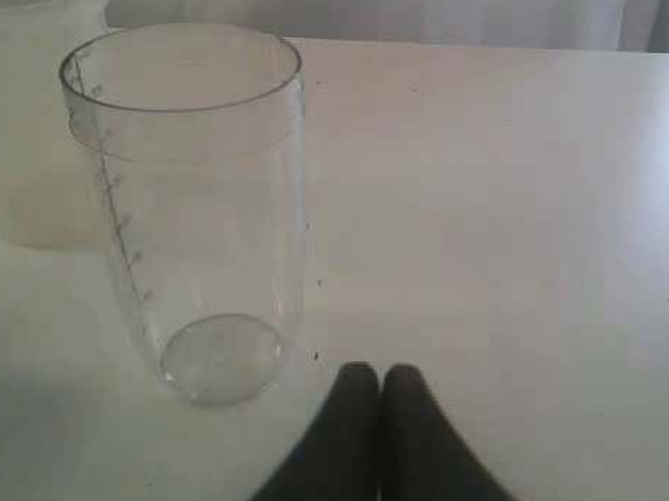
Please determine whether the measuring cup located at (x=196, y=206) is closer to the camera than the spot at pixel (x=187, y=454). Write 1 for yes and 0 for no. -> 1
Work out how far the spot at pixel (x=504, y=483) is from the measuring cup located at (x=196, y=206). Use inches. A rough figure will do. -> approx. 7in
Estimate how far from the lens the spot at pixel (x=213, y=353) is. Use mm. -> approx. 312mm
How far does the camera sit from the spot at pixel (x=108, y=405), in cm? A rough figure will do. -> approx. 34cm
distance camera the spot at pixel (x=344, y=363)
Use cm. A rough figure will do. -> approx. 36cm
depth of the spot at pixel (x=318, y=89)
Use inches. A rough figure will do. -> approx. 25in
